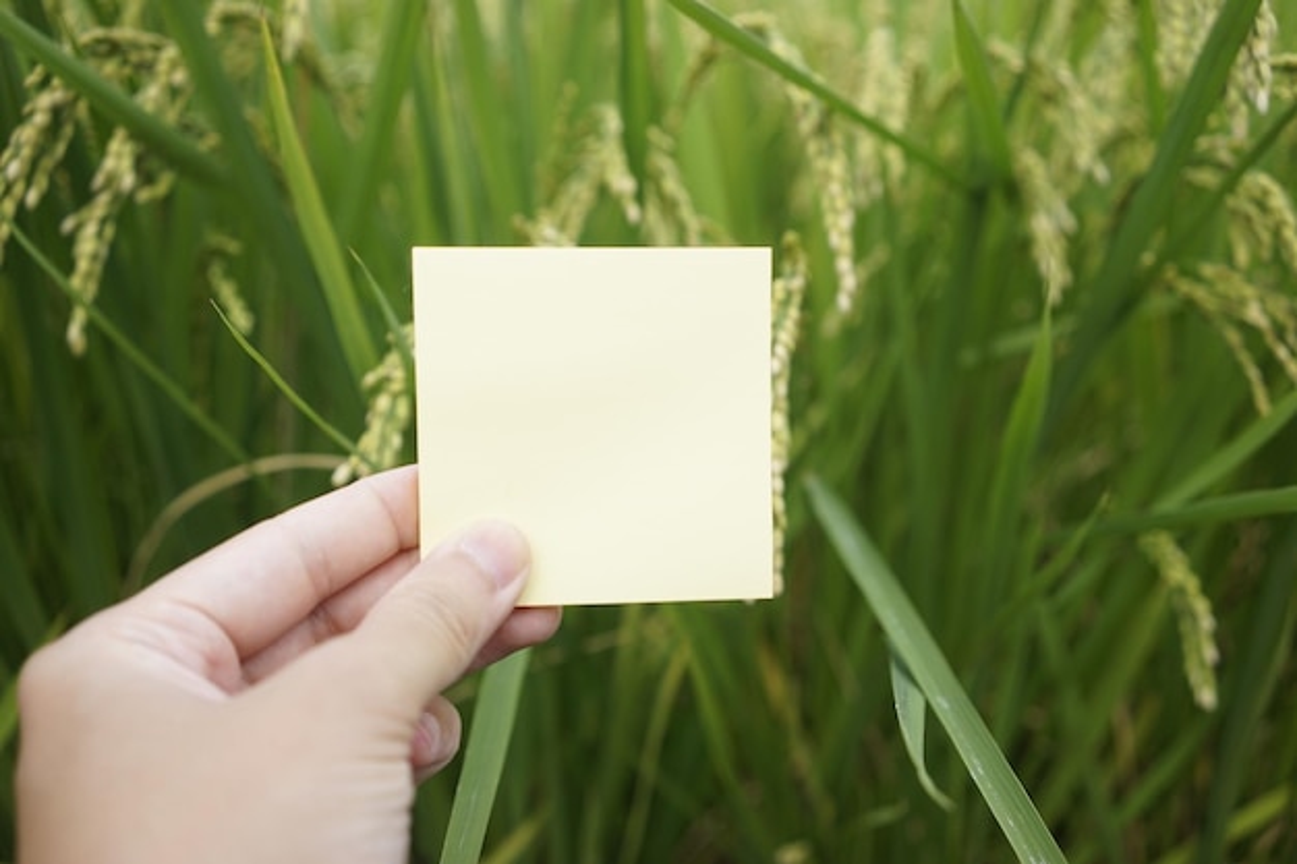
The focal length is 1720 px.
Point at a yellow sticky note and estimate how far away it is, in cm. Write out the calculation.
Location: (601, 415)
Edges: (415, 249), (771, 568)
Size in the image = sqrt((771 - 415)**2 + (568 - 249)**2) = 478 px
Actual size ~ 10.7 cm
Distance from the camera = focal length * actual size / size in the image = 1720 * 10.7 / 478 = 38.5 cm
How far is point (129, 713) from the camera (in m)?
0.331
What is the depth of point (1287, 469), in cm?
49.2
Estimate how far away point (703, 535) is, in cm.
38.9
